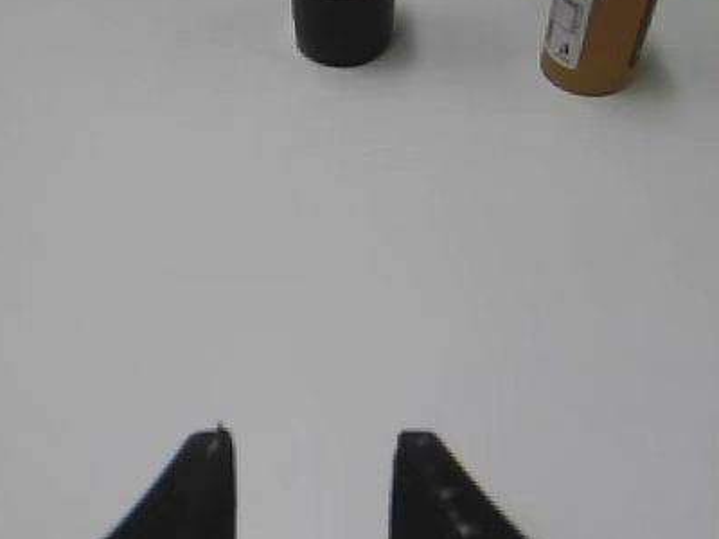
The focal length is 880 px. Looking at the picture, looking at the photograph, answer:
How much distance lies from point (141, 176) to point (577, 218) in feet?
0.754

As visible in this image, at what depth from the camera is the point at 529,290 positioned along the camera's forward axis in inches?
16.49

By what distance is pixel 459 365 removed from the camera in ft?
1.293

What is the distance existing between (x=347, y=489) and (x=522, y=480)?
70mm

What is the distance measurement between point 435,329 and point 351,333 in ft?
0.126

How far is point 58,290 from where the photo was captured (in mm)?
425

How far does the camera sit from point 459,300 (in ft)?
1.365

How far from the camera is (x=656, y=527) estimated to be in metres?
0.348

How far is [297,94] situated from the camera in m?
0.513

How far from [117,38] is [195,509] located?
0.510 metres

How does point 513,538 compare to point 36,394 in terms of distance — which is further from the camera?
point 36,394

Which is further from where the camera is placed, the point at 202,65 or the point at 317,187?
the point at 202,65

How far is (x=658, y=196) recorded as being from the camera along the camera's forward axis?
0.454 meters

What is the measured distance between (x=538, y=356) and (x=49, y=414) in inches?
8.54

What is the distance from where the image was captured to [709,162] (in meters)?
0.467

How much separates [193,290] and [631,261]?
0.209m

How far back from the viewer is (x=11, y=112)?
20.12 inches

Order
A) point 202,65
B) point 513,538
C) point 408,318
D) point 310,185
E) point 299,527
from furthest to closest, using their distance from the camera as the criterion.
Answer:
1. point 202,65
2. point 310,185
3. point 408,318
4. point 299,527
5. point 513,538

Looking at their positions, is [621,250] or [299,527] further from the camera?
[621,250]

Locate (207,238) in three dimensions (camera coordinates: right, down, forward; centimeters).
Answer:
(-7.7, -1.6, 44.5)

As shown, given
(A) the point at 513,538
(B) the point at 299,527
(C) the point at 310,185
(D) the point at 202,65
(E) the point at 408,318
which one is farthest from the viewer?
(D) the point at 202,65

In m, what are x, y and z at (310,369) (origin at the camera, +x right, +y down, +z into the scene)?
(-0.022, 0.045, 0.394)

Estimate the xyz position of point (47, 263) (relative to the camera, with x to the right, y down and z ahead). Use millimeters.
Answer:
(-158, -3, 437)
